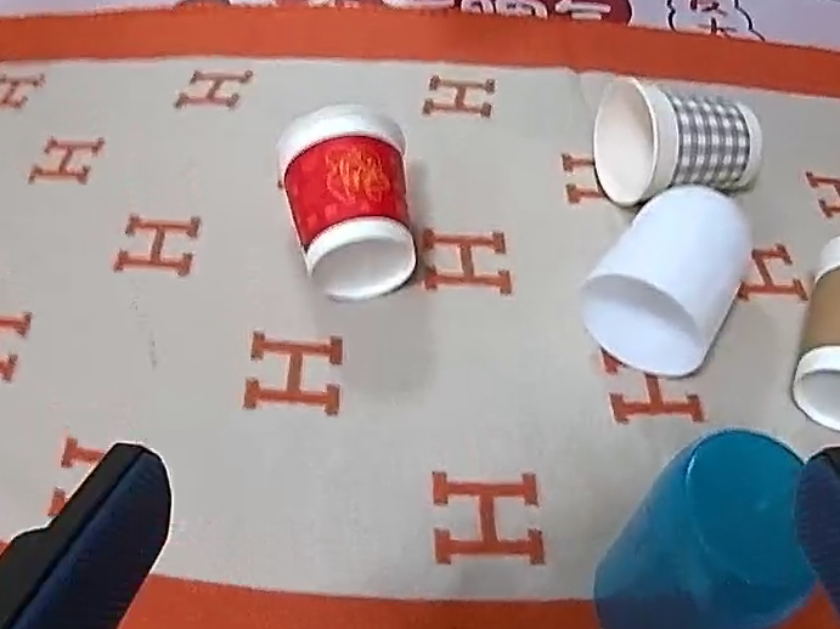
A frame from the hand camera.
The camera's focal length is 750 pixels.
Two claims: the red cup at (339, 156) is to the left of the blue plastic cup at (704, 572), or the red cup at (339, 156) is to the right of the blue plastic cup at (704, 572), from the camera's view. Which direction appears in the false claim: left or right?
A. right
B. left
A
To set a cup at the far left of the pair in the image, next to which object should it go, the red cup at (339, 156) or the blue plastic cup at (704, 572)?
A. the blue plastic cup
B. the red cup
B
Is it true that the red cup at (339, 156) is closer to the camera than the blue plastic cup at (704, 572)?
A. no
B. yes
A
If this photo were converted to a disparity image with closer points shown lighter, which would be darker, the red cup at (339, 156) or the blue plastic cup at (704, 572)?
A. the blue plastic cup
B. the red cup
B
